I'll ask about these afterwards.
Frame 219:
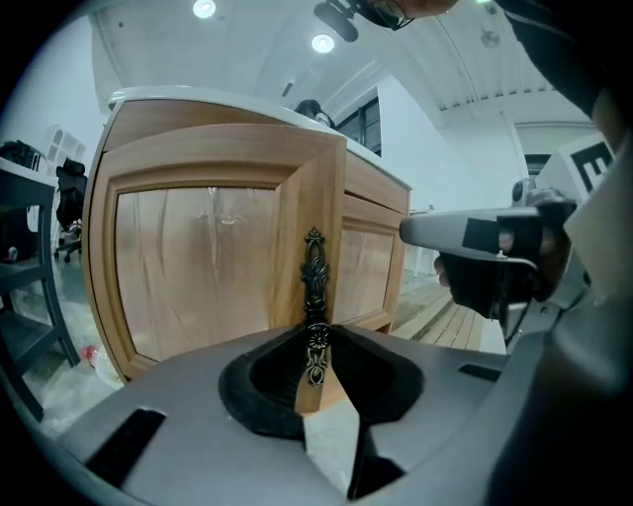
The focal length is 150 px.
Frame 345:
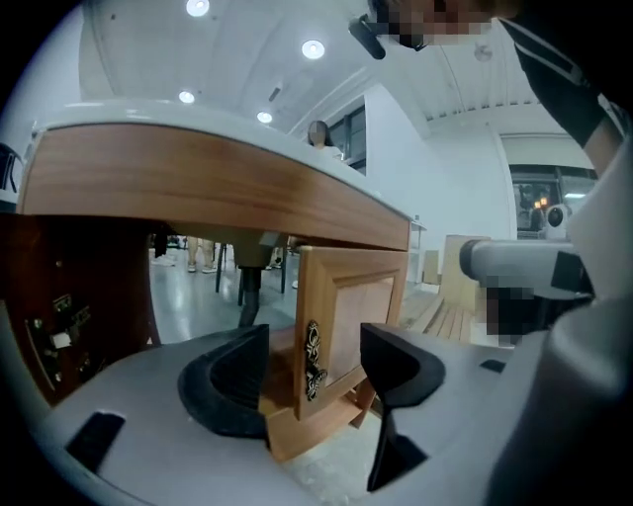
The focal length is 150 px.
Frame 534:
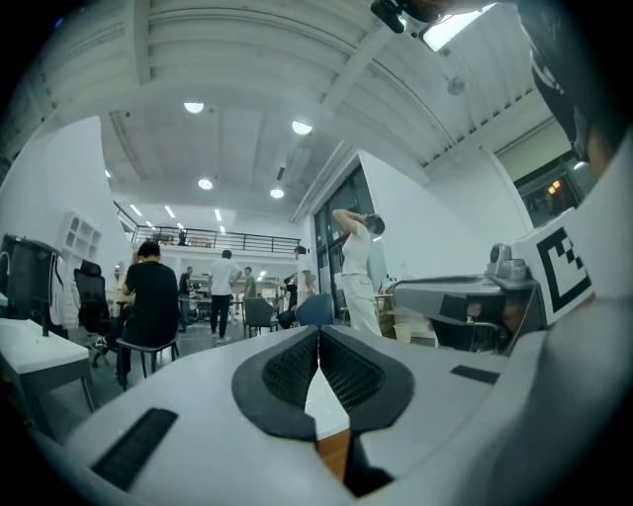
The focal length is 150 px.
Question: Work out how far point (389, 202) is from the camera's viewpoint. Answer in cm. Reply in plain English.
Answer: Around 276.3 centimeters.

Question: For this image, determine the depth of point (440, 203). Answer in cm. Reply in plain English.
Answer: The camera is 186.4 centimeters from point (440, 203).

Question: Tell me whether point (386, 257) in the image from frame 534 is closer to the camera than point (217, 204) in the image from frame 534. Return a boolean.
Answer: true

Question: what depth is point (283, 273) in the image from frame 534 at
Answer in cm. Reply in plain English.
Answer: It's about 680.2 centimeters away.

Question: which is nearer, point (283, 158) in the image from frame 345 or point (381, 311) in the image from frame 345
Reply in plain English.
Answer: Point (283, 158) in the image from frame 345 sits closer.

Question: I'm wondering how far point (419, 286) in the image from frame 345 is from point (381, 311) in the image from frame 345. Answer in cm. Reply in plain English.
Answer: roughly 199.0 centimeters

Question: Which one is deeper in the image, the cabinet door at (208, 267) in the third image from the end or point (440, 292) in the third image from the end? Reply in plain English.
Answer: The farther one is point (440, 292) in the third image from the end.

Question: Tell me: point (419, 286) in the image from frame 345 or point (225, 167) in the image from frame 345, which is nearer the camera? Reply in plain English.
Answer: Point (225, 167) in the image from frame 345 is closer.

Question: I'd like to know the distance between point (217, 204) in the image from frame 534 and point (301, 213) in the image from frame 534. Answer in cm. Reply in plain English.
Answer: Best guess: 375.1 centimeters.

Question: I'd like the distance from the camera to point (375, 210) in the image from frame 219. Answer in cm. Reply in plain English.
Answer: 26.8 centimeters, roughly.

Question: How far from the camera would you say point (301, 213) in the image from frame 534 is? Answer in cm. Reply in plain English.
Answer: Looks like 684.4 centimeters.

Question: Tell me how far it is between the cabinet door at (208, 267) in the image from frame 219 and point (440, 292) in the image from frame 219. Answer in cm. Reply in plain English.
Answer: approx 183.4 centimeters

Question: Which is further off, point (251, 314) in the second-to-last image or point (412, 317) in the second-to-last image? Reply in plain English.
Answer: The farther one is point (412, 317) in the second-to-last image.

